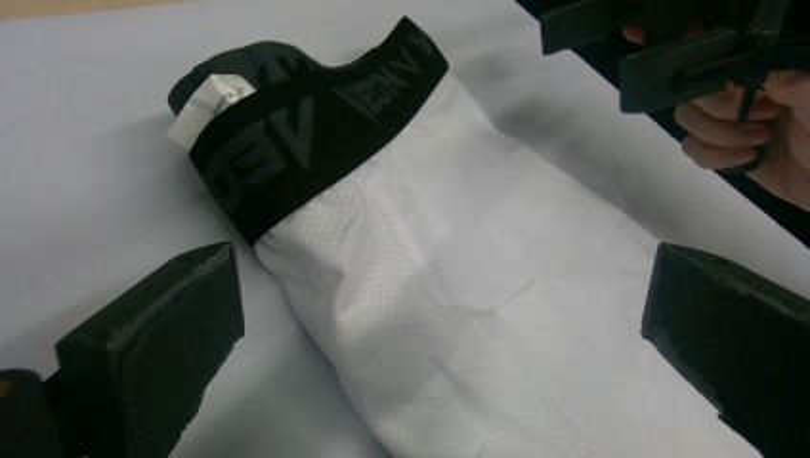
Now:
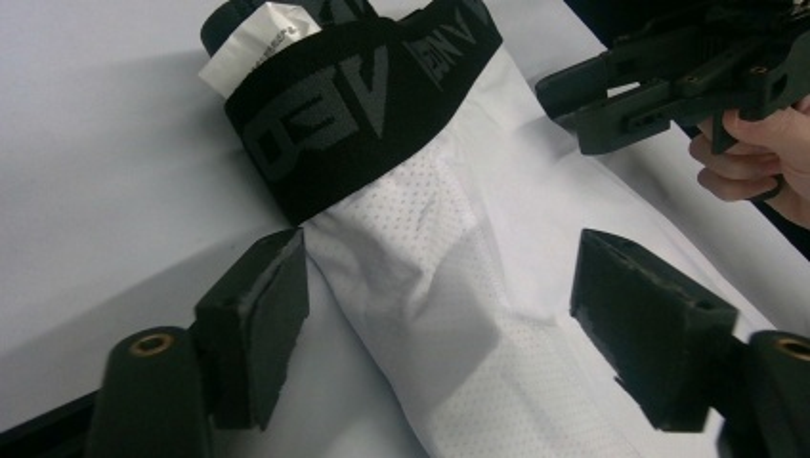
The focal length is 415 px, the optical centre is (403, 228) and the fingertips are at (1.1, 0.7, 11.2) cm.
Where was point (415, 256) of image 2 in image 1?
[337, 262]
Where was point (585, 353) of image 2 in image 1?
[525, 337]
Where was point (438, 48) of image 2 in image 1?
[383, 83]
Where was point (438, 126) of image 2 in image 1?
[367, 154]
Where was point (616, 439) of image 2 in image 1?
[552, 416]
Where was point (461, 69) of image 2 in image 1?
[405, 99]
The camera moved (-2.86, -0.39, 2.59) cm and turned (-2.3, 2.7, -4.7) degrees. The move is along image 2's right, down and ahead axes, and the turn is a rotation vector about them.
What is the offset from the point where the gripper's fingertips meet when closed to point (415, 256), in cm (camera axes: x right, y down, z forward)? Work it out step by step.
In image 1: (337, 262)
Lens distortion: small
With the camera's turn undone = (337, 262) rotated by (2.3, -2.7, 4.7) degrees = (315, 239)
Disparity in x = 315 − 415 = -100 px
Pixels from centre = 315 − 403 = -88 px
Depth = (focal length × move right − pixels from centre × move ahead) ÷ disparity = (415 × (-2.86) − (-88) × 2.59) ÷ (-100) = (-1186.9 − (-227.92)) ÷ (-100) = -958.98 ÷ (-100) = 9.6 cm
Right of the camera = (x − centre x) × depth ÷ focal length = (415 − 403) × 9.6 ÷ 415 = 0.3 cm
Down from the camera = (y − centre y) × depth ÷ focal length = (256 − 228) × 9.6 ÷ 415 = 0.6 cm
Offset = (right, down, depth) − fingertips = (0.3, 0.6, 9.6) − (1.1, 0.7, 11.2) = (-0.8, -0.1, -1.6) cm
Between the fingers? yes
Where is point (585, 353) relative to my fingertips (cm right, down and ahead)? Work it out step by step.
In image 1: (525, 337)
Lens distortion: small
With the camera's turn undone = (525, 337) rotated by (2.3, -2.7, 4.7) degrees = (495, 327)
Disparity in x = 495 − 585 = -90 px
Pixels from centre = 495 − 403 = 92 px
Depth = (focal length × move right − pixels from centre × move ahead) ÷ disparity = (415 × (-2.86) − 92 × 2.59) ÷ (-90) = (-1186.9 − 238.28) ÷ (-90) = -1425.18 ÷ (-90) = 15.8 cm
Right of the camera = (x − centre x) × depth ÷ focal length = (585 − 403) × 15.8 ÷ 415 = 6.9 cm
Down from the camera = (y − centre y) × depth ÷ focal length = (353 − 228) × 15.8 ÷ 415 = 4.8 cm
Offset = (right, down, depth) − fingertips = (6.9, 4.8, 15.8) − (1.1, 0.7, 11.2) = (5.8, 4.1, 4.6) cm
Between the fingers? no
